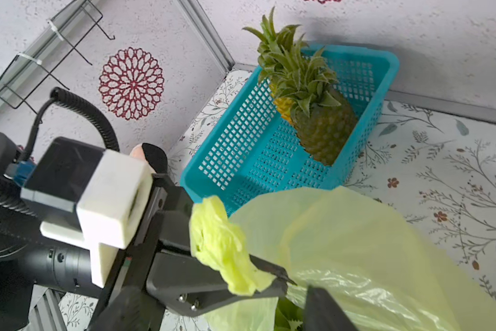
[request] Name the horizontal side of the yellow-green plastic bag at (439, 317), as seen in the picture, where the gripper is.
[reply] left
[request] Must the pineapple at (321, 117) travel right to line up horizontally with the gripper, which stays where it is? Answer yes or no.
[reply] no
[request] When the pineapple at (321, 117) is moved over to the yellow-green plastic bag at (439, 317), does it end up farther from the camera or closer to it?
[reply] closer
[request] Starting at the pineapple at (321, 117) in the picture, would you move down or up to reach the yellow-green plastic bag at (439, 317)?
[reply] down
